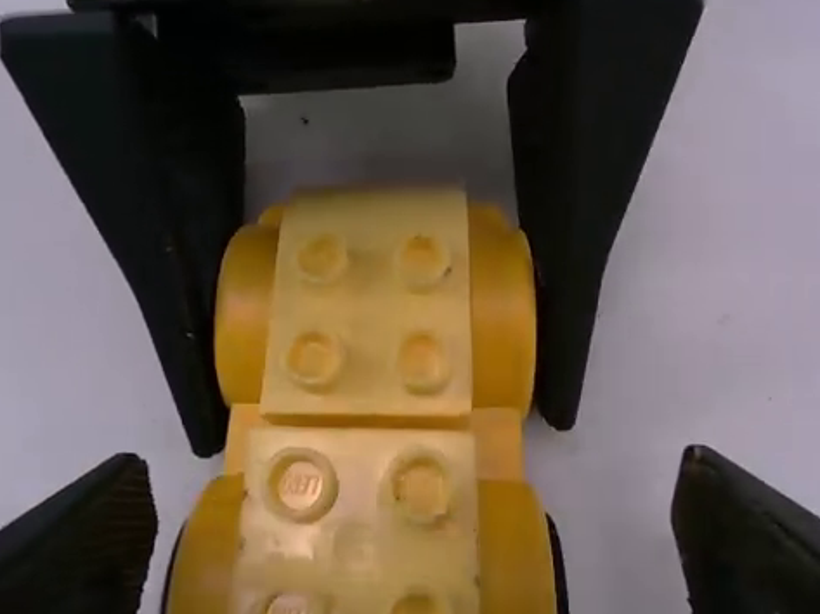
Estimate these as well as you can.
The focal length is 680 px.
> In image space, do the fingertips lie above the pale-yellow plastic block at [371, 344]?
no
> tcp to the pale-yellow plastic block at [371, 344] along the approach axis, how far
0.016 m
